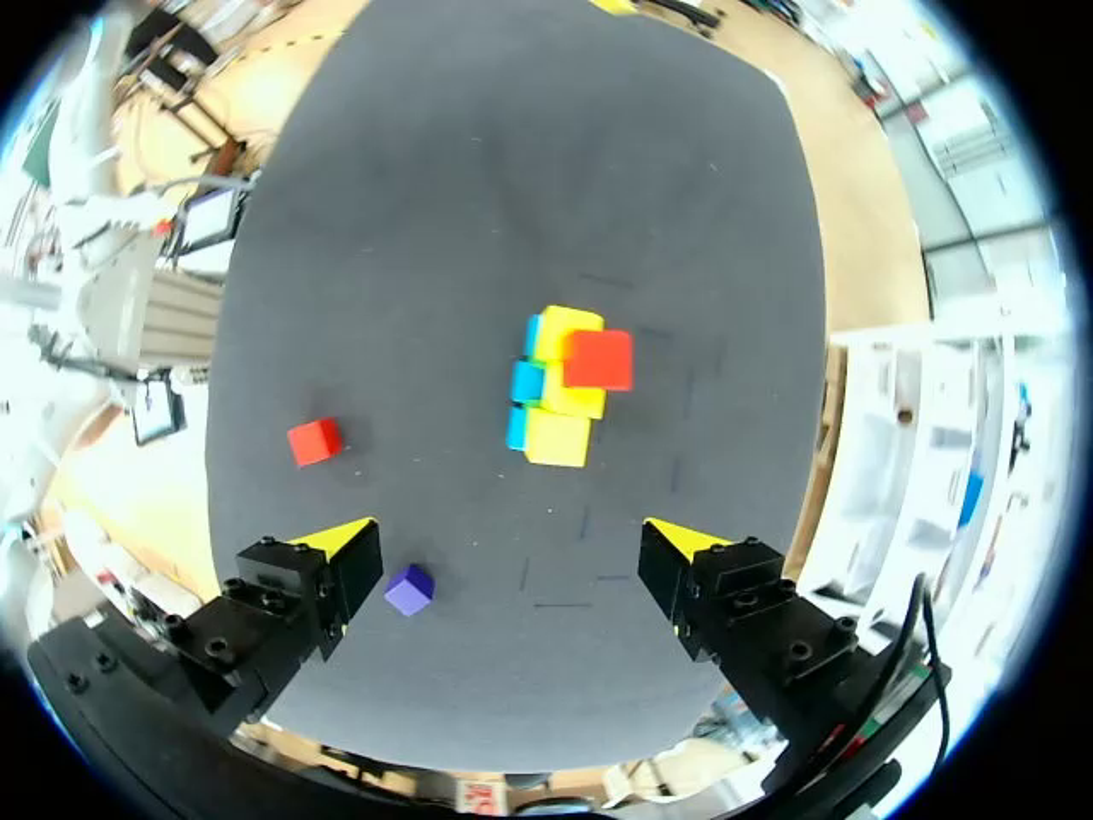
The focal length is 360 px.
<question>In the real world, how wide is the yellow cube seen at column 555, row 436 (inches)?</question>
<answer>1.4 in</answer>
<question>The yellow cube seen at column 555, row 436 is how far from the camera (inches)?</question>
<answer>8.2 in</answer>
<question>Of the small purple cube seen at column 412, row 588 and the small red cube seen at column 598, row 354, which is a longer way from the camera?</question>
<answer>The small purple cube</answer>
